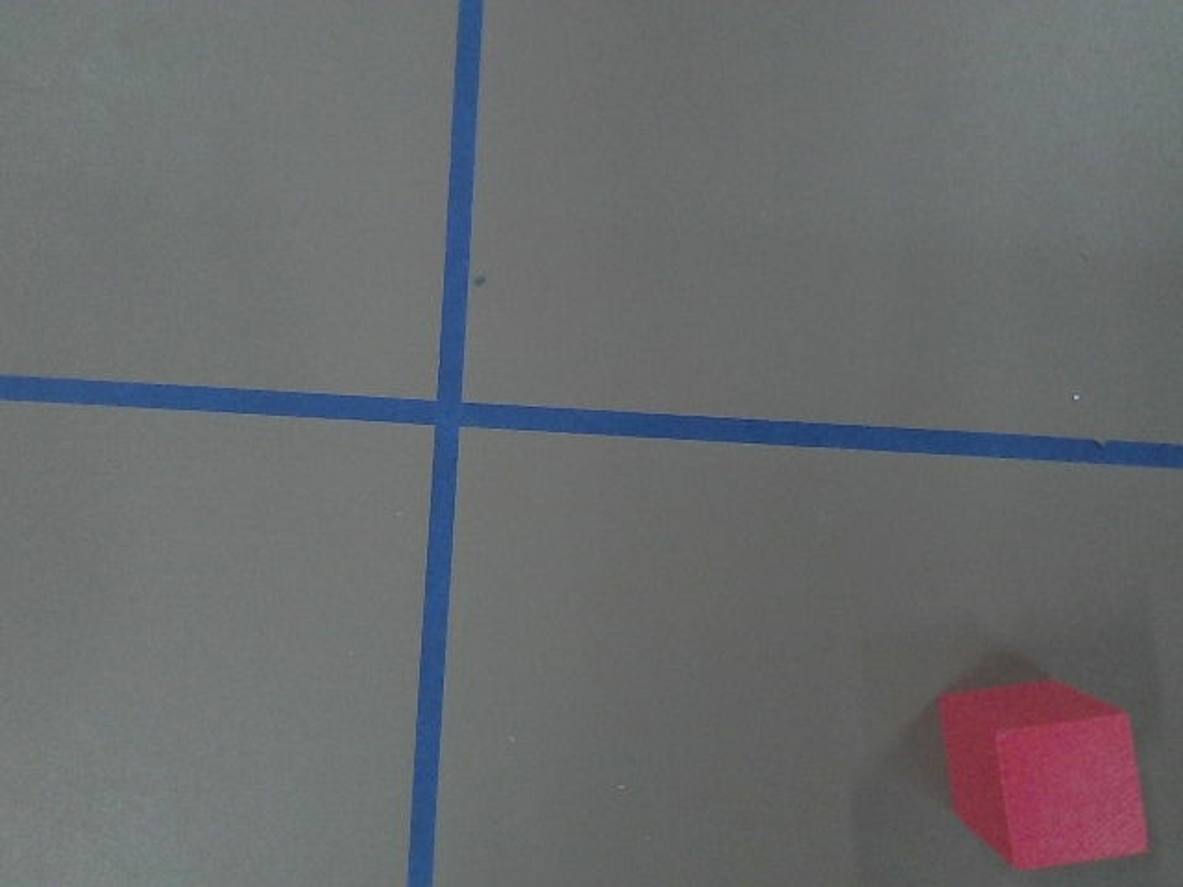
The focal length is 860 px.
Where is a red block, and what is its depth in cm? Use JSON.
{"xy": [1045, 784], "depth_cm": 30.1}
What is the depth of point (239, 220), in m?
0.35
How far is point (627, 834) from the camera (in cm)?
35.0
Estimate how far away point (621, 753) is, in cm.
35.1
